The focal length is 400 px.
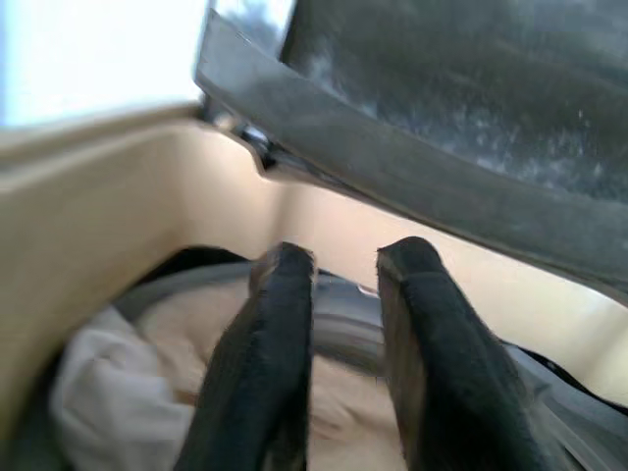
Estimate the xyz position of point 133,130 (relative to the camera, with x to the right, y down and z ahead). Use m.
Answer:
(-0.108, -0.061, 0.238)

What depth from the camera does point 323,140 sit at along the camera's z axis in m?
0.257

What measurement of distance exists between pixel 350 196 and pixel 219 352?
0.210 meters

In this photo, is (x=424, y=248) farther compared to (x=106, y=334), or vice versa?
(x=106, y=334)

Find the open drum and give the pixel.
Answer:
(342, 333)

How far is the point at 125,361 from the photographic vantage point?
0.680ft

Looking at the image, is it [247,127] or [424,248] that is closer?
[424,248]

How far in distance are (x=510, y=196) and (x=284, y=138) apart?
15.1 centimetres

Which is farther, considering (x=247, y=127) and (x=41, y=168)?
(x=247, y=127)

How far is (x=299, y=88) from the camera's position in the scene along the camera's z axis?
0.253 meters

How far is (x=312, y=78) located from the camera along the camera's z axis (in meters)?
0.253

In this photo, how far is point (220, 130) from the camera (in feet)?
0.876

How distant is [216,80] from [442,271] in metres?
0.230

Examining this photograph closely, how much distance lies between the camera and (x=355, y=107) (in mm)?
258

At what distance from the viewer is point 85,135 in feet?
0.661

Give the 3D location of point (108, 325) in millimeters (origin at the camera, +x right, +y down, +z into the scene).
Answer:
(-119, 54, 230)

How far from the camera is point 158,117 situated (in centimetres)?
25.9

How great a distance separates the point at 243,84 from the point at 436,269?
0.715 ft
